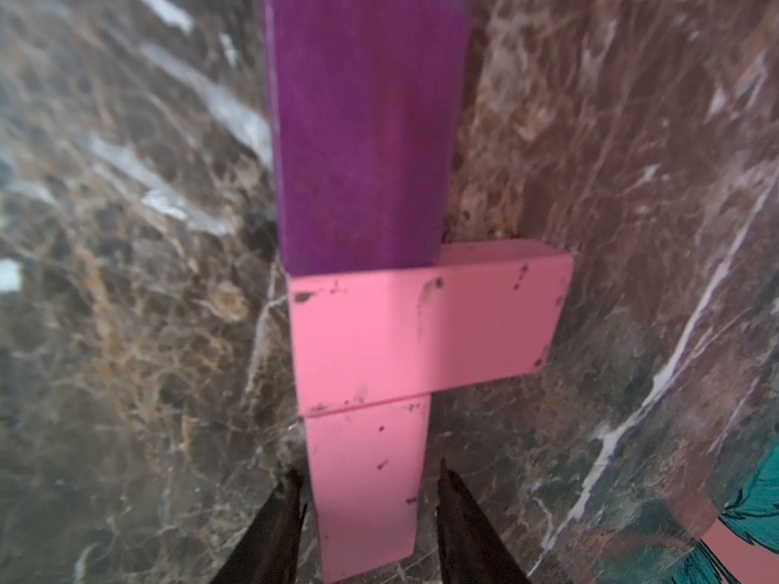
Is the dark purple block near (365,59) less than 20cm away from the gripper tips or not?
yes
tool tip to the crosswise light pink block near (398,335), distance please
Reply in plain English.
The separation between the fingertips and the crosswise light pink block near (398,335) measures 0.053m.
